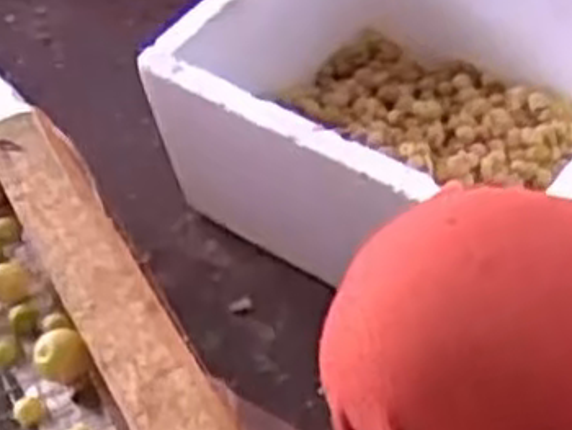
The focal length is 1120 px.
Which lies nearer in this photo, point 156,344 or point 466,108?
point 156,344

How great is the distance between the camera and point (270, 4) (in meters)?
0.93

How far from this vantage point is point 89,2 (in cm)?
124.0

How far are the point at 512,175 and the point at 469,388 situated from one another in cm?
55.4

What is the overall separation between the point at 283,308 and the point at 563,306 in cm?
58.8

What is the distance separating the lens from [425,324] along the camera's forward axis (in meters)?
0.34

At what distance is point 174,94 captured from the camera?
0.85 meters

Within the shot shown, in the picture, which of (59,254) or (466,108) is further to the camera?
(466,108)

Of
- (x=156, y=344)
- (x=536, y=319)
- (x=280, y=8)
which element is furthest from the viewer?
(x=280, y=8)

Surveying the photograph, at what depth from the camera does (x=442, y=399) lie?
344 mm

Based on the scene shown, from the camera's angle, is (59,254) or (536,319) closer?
(536,319)

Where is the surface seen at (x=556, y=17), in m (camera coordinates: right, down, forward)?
(0.218, -0.160, 0.887)

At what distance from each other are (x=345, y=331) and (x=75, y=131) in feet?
2.42

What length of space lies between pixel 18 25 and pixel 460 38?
19.85 inches

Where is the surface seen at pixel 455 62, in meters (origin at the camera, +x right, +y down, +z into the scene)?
(0.152, -0.137, 0.995)

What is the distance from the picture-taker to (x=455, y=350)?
34.1 cm

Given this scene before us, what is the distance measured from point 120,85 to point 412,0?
301mm

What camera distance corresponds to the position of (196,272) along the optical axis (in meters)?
0.95

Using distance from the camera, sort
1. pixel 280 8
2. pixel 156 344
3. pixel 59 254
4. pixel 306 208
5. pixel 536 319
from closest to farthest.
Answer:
pixel 536 319 → pixel 156 344 → pixel 59 254 → pixel 306 208 → pixel 280 8

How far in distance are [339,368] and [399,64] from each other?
68.2 cm

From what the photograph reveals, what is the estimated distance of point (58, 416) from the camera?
0.43m

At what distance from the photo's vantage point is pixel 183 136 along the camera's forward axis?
35.44 inches

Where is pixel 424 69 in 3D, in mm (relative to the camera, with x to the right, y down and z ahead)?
(125, -132, 1009)
